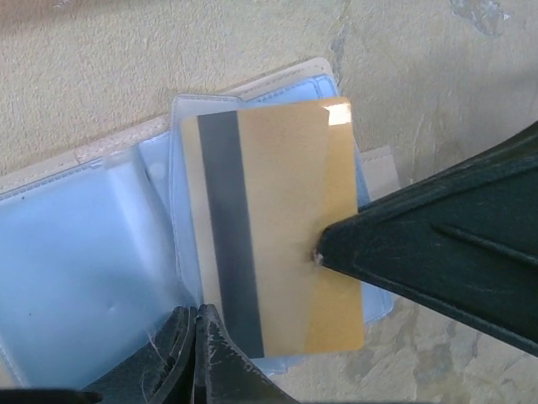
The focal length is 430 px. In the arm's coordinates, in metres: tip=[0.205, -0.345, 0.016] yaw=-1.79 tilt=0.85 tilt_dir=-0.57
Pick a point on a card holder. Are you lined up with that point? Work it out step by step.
Card holder: at (37, 268)
Spot straight below the gripper: (190, 311)
Error right in the picture ≈ -0.050 m
Error up in the picture ≈ 0.017 m
Picture right, in the arm's axes = (cos(yaw), sin(yaw)) = (cos(-1.79), sin(-1.79)) = (-0.217, -0.976)
Picture up, in the arm's axes = (-sin(yaw), cos(yaw)) = (0.976, -0.217)
Move = error right × picture right + error up × picture up = -0.050 × (-0.217, -0.976) + 0.017 × (0.976, -0.217) = (0.027, 0.045) m
Goal = tip + move = (0.205, -0.345) + (0.027, 0.045) = (0.232, -0.300) m
Length of the move = √(0.027² + 0.045²) = 0.052 m
Lined up (within 0.02 m)? 0.052 ≥ 0.02, so no
